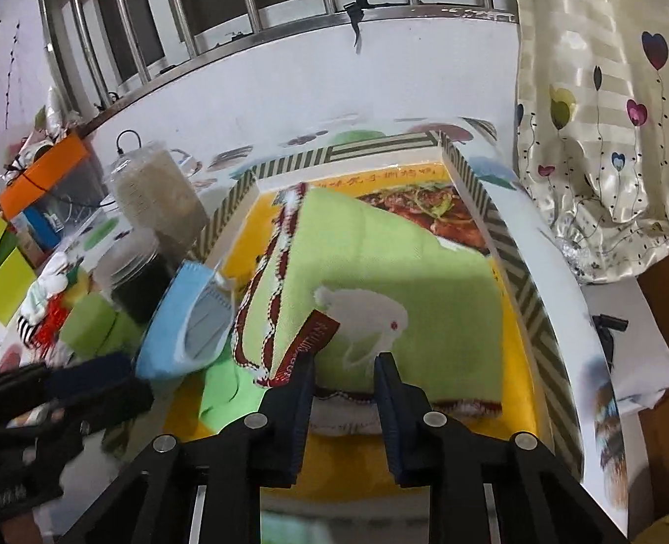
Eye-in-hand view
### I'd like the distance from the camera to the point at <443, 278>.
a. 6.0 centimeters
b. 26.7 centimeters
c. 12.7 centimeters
c

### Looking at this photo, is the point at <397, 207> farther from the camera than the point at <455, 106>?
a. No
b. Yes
a

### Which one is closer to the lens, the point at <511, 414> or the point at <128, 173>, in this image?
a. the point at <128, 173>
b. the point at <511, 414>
b

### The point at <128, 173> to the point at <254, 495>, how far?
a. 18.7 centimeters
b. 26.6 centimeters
b

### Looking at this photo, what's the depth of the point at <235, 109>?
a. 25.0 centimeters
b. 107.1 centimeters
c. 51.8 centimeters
c

